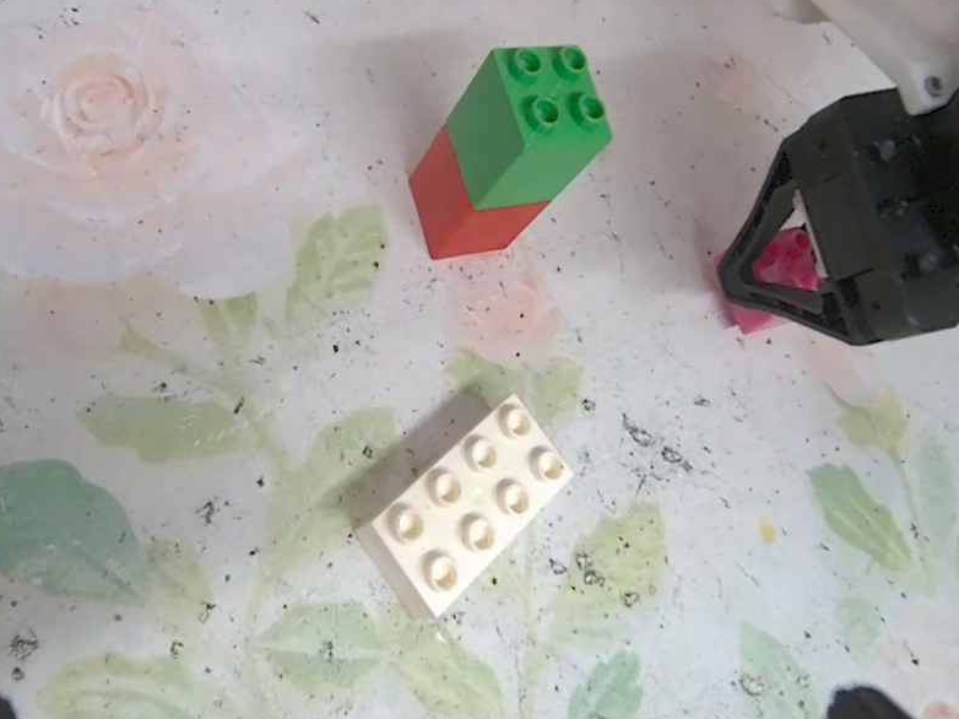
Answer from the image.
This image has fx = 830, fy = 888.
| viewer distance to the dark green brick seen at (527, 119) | 24.1 centimetres |
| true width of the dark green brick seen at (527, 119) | 4.8 centimetres |
